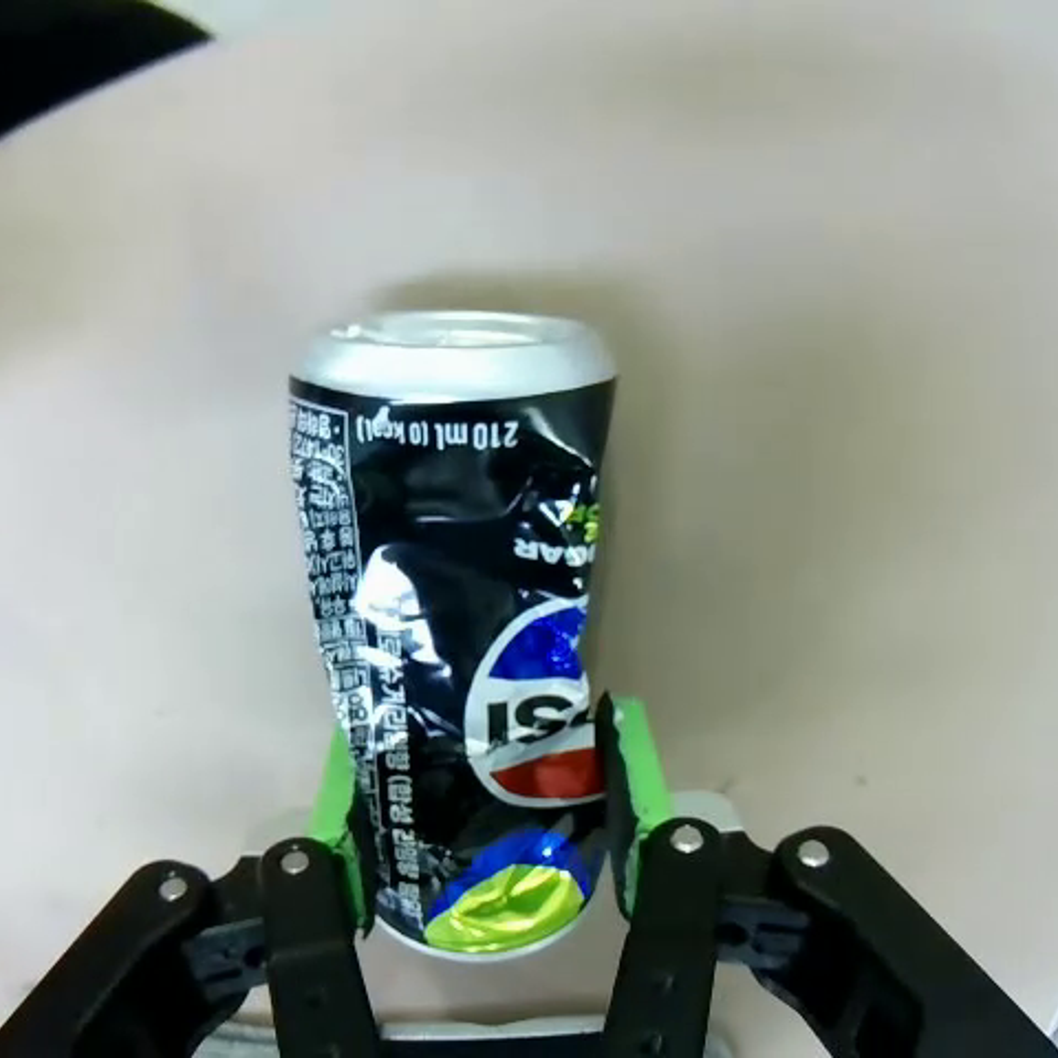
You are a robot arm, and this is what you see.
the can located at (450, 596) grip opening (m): 0.04
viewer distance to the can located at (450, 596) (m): 0.11
